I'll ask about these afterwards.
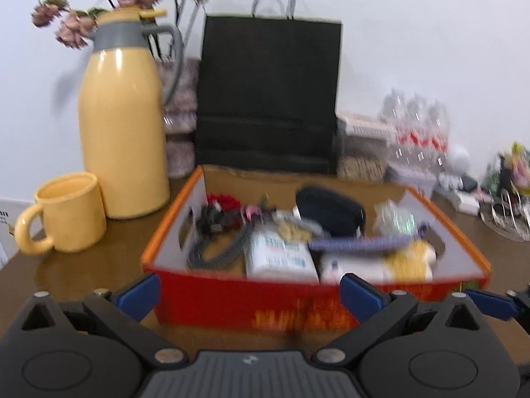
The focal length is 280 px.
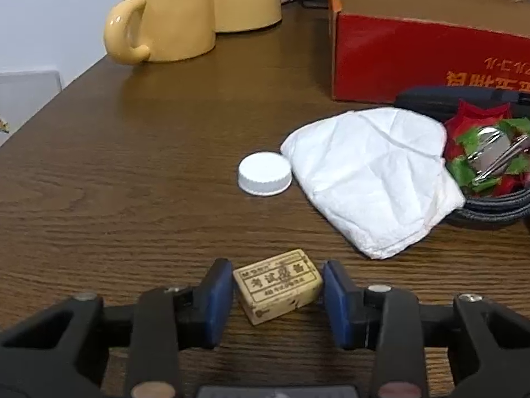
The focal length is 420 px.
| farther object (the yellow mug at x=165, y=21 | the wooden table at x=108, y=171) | yellow mug |
